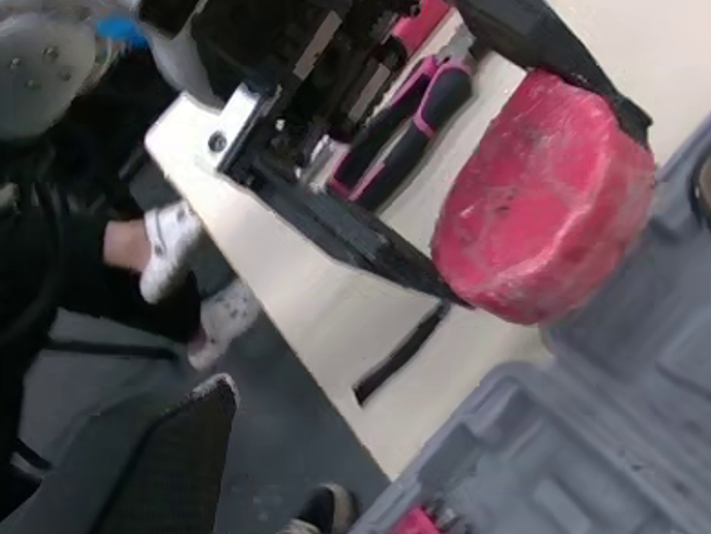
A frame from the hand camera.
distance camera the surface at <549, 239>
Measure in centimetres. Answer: 16.5 centimetres
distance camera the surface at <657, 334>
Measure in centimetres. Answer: 24.1 centimetres
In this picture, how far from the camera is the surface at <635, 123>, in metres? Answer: 0.175 metres
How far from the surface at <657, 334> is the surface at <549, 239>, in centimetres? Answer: 10.2 centimetres
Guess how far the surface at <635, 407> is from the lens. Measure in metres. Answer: 0.229 metres
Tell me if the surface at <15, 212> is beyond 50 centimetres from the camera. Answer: nope
